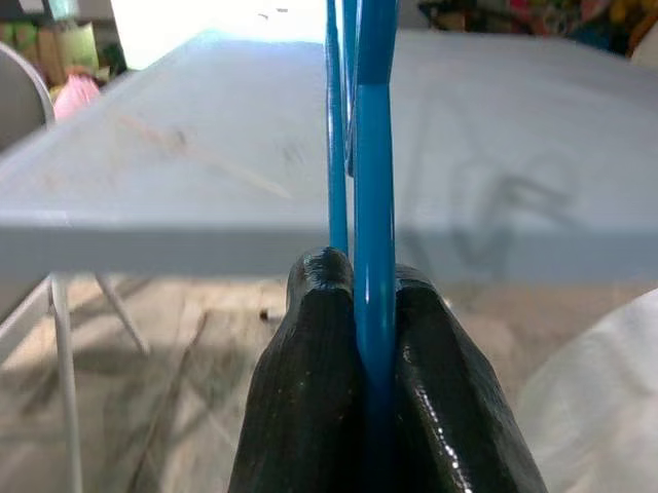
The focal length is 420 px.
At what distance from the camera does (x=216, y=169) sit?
0.920 feet

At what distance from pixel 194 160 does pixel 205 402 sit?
81.1cm

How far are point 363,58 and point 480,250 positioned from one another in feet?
0.64

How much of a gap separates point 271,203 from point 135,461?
2.771ft

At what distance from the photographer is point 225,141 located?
1.052ft

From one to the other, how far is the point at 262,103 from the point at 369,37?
13.90 inches

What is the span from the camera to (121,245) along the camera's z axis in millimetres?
247

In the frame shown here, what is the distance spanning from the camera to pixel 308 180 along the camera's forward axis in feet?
0.89

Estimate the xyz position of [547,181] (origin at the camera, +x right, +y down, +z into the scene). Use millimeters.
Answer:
(143, -44, 277)

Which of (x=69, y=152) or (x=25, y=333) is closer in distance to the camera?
(x=69, y=152)

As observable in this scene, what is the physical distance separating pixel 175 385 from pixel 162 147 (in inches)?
32.50

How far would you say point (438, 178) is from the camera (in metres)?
0.27

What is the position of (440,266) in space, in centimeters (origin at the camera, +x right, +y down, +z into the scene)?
(6.4, 1.1, 24.7)

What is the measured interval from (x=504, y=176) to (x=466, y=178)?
0.03m

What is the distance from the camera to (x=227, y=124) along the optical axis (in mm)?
350

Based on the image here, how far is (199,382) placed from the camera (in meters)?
1.00

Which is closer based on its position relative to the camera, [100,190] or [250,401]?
[250,401]

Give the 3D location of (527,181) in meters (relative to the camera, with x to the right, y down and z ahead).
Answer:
(0.129, -0.044, 0.276)

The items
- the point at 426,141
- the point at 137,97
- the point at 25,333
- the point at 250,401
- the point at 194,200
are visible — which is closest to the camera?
the point at 250,401

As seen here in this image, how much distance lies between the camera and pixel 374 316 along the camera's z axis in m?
0.06

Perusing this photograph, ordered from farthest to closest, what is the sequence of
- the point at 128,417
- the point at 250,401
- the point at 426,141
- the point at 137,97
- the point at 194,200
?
the point at 128,417
the point at 137,97
the point at 426,141
the point at 194,200
the point at 250,401

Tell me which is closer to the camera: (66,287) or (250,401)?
(250,401)

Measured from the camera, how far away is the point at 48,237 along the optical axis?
24.6 cm
